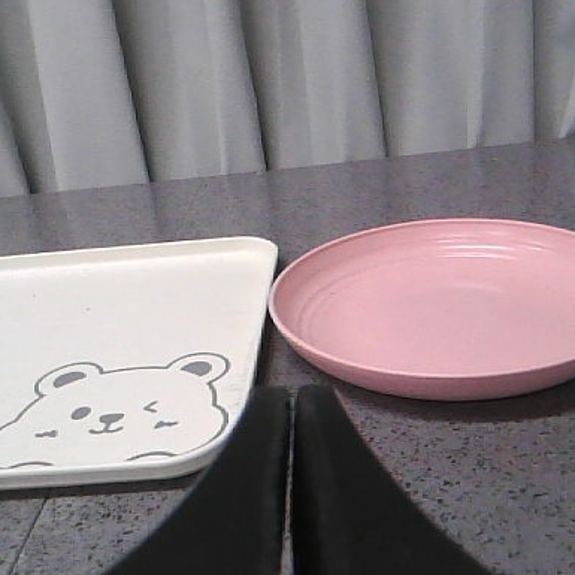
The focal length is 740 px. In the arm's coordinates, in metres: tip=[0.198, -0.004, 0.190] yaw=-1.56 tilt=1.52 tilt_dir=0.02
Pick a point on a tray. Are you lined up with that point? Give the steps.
Tray: pixel (87, 365)
Where the gripper would land, going straight down: below the image
Error right in the image ≈ -0.131 m
Error up in the image ≈ 0.257 m
Image right, in the arm's axes = (cos(yaw), sin(yaw)) = (cos(-1.56), sin(-1.56)) = (0.011, -1.000)
Image up, in the arm's axes = (-sin(yaw), cos(yaw)) = (1.000, 0.011)
Move = error right * image right + error up * image up = -0.131 * (0.011, -1.000) + 0.257 * (1.000, 0.011) = (0.256, 0.134) m
New position = tip + move = (0.198, -0.004) + (0.256, 0.134) = (0.454, 0.130) m
Distance to move = sqrt(0.256^2 + 0.134^2) = 0.289 m
Lined up (within 0.02 m)? 0.289 >= 0.02, so no
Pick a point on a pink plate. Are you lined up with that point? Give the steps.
Pink plate: pixel (451, 309)
Where the gripper would land, going straight down: below the image
Error right in the image ≈ 0.076 m
Error up in the image ≈ 0.273 m
Image right, in the arm's axes = (cos(yaw), sin(yaw)) = (cos(-1.56), sin(-1.56)) = (0.011, -1.000)
Image up, in the arm's axes = (-sin(yaw), cos(yaw)) = (1.000, 0.011)
Move = error right * image right + error up * image up = 0.076 * (0.011, -1.000) + 0.273 * (1.000, 0.011) = (0.274, -0.073) m
New position = tip + move = (0.198, -0.004) + (0.274, -0.073) = (0.472, -0.077) m
Distance to move = sqrt(0.274^2 + (-0.073)^2) = 0.284 m
Lined up (within 0.02 m)? 0.284 >= 0.02, so no
